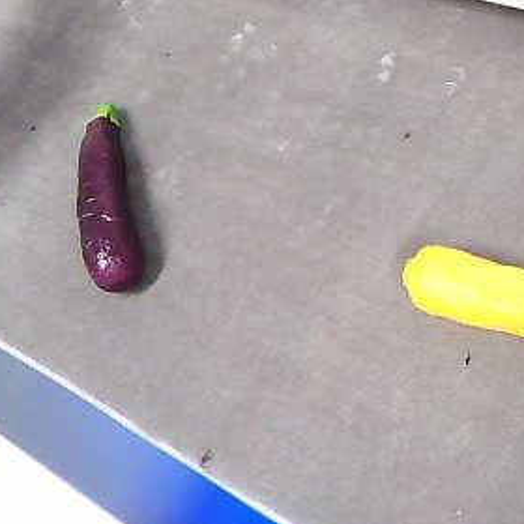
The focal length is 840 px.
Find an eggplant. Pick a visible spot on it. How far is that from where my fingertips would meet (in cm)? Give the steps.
Where the fingertips would meet: pixel (261, 412), depth ≈ 13.4 cm
Eggplant: pixel (111, 247), depth ≈ 54.2 cm
Ahead = object depth - fingertip depth = 54.2 - 13.4 = 40.8 cm
Right of the fingertips ≈ -9.7 cm
Down from the fingertips ≈ -2.7 cm
Total distance = √(ahead² + right² + down²) = √(40.8² + (-9.7)² + (-2.7)²) = 42.0 cm
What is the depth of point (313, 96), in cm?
59.7
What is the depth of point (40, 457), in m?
0.53
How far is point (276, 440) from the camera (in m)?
0.48
